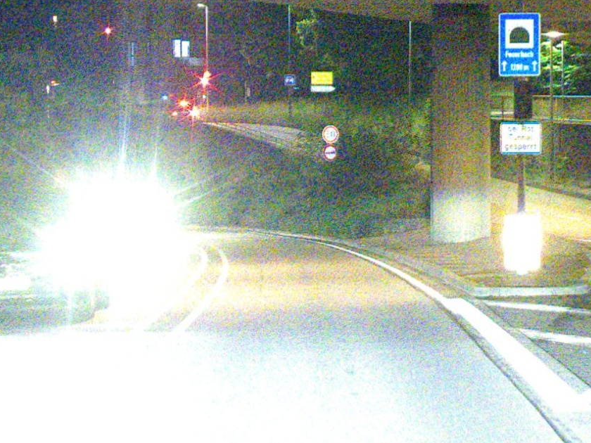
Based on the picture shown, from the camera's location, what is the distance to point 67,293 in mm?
28785

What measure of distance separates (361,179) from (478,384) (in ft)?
188

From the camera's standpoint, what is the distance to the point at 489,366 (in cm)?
1915

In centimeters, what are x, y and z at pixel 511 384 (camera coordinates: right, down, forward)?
(158, 119, 1765)

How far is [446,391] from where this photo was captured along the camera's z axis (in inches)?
676

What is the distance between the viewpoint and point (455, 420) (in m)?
15.2

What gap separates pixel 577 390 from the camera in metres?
17.0

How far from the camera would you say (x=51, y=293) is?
28901mm

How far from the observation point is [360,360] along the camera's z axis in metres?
20.2

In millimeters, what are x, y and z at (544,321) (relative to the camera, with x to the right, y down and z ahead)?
(2581, 1032, 24901)

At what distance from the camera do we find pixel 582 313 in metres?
26.6

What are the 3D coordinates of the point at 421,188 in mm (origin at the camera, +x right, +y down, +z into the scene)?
(3673, -967, 70203)

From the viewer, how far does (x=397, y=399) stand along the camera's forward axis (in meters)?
16.6

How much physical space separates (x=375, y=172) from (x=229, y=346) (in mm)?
51705
